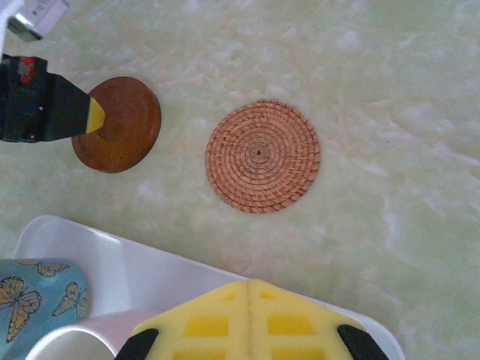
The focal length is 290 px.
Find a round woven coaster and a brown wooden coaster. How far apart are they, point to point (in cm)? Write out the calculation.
Round woven coaster: at (262, 157), depth ≈ 27.0 cm
Brown wooden coaster: at (117, 146), depth ≈ 31.1 cm
Difference across the image ≈ 15.3 cm
Depth difference = 31.1 - 27.0 = 4.1 cm
Distance = √(difference across the image² + depth difference²) = √(15.3² + 4.1²) = 15.8 cm
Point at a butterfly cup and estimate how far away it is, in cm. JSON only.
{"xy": [43, 292], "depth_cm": 23.7}
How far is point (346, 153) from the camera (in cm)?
25.5
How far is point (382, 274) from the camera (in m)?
0.23
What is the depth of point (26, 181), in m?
0.35
